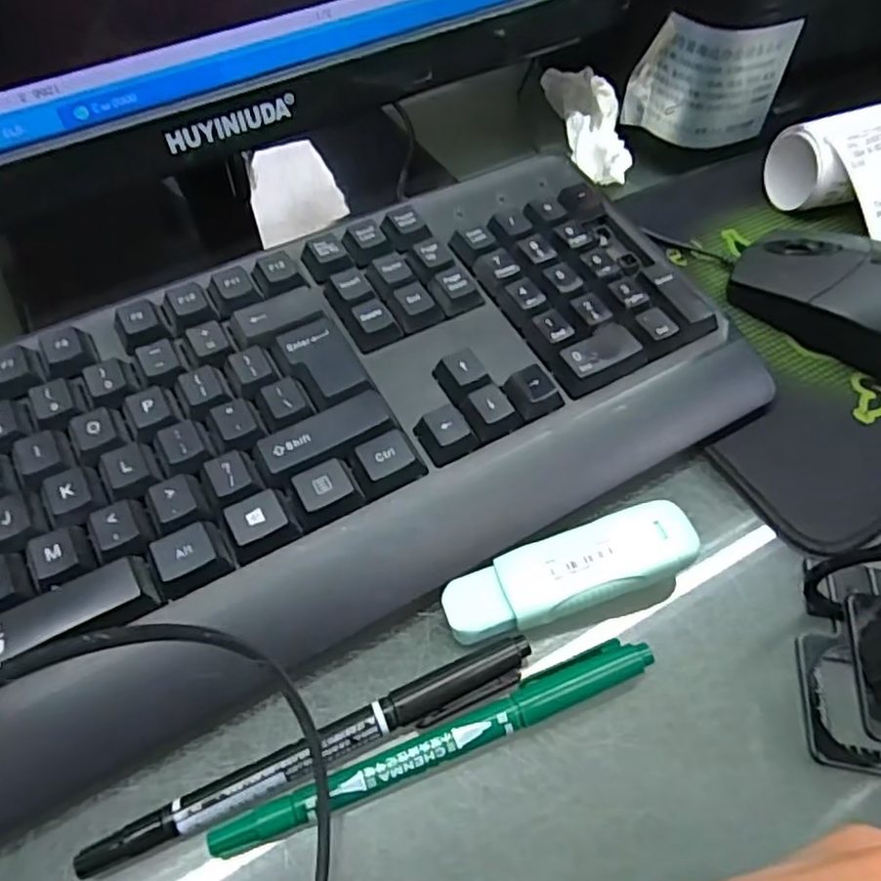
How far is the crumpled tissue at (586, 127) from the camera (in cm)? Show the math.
Opposite edges: (570, 71), (618, 184)
Real size across the line of sight: about 7.0 cm
Size in pixels = sqrt((618 - 570)^2 + (184 - 71)^2) = 123 px
Focal length: about 670 px
Depth = focal length * real size / size in pixels = 670 * 7.0 / 123 = 38.1 cm
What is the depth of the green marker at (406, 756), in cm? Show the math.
Opposite edges: (208, 853), (649, 647)
Real size across the line of sight: about 14.6 cm
Size in pixels = sqrt((649 - 208)^2 + (853 - 647)^2) = 487 px
Depth = focal length * real size / size in pixels = 670 * 14.6 / 487 = 20.1 cm
